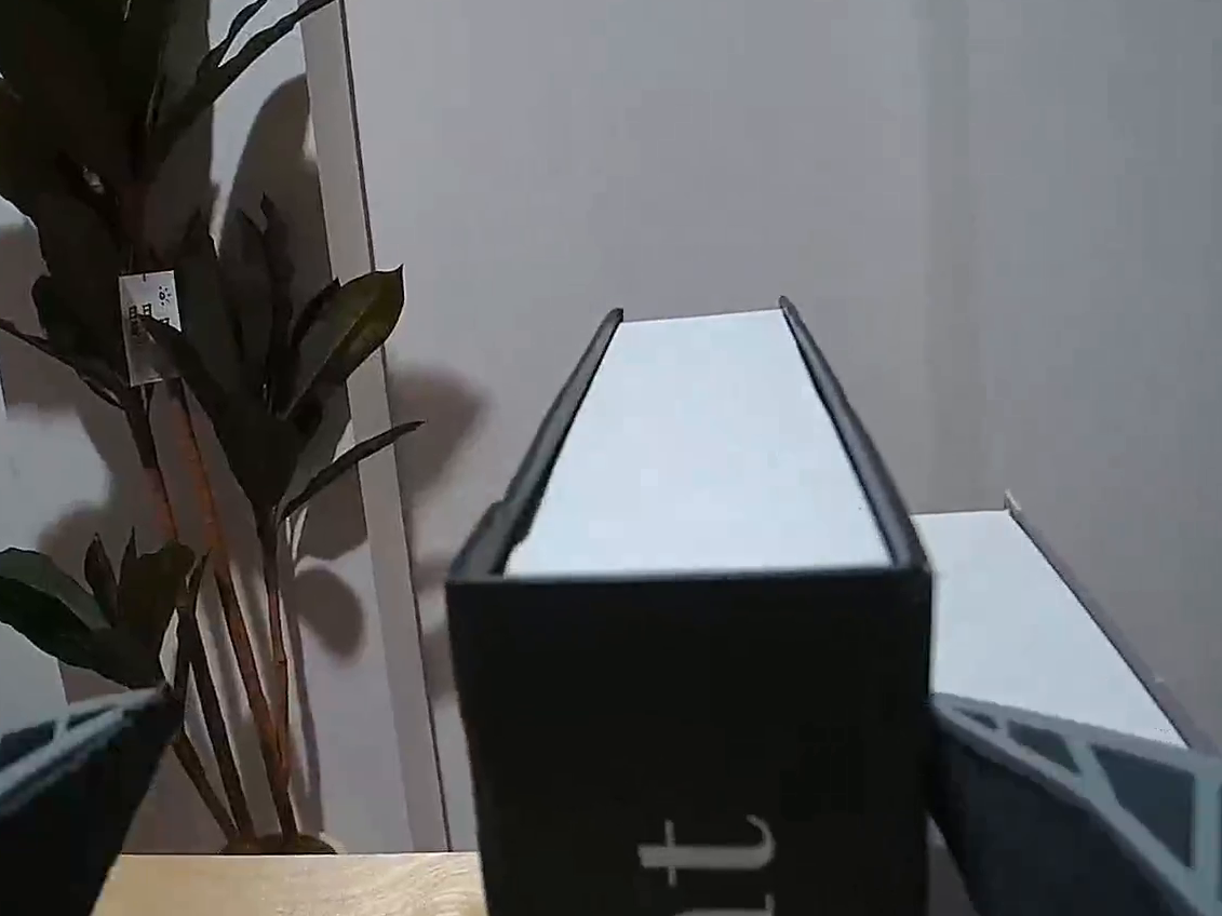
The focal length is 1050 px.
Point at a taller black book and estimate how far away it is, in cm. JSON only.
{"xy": [692, 591], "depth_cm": 8.3}
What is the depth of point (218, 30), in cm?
127.4
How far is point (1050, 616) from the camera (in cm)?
16.8
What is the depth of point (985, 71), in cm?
120.9
